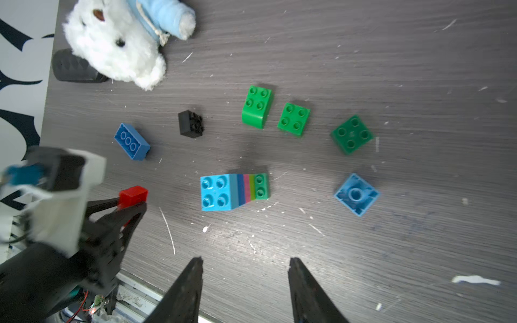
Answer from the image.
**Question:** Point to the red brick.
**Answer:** (x=133, y=193)

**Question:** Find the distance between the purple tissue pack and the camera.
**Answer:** Purple tissue pack not found.

